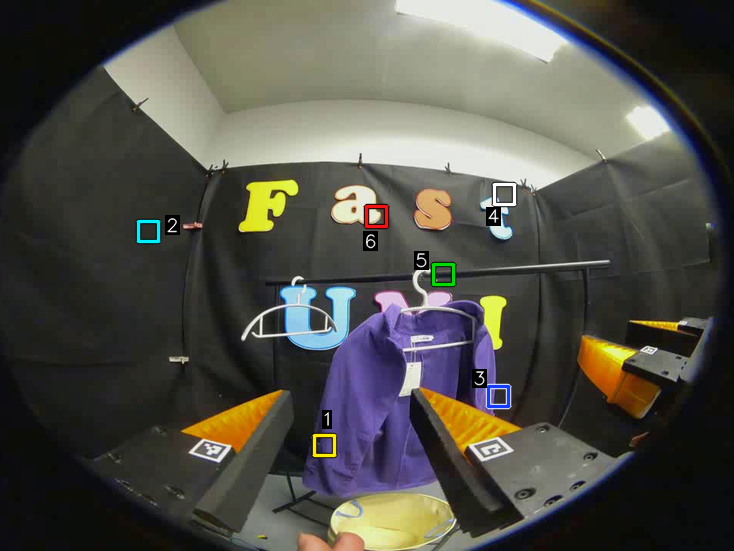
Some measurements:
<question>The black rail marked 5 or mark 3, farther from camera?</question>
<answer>mark 3</answer>
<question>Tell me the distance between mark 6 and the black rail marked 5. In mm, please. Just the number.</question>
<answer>722</answer>
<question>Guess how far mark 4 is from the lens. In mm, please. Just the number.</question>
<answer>1254</answer>
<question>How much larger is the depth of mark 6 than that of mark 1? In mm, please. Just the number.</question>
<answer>753</answer>
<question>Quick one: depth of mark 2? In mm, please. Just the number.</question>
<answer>671</answer>
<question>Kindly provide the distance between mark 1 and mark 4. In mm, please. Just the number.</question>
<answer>1594</answer>
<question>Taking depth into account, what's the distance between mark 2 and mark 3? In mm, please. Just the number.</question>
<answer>1896</answer>
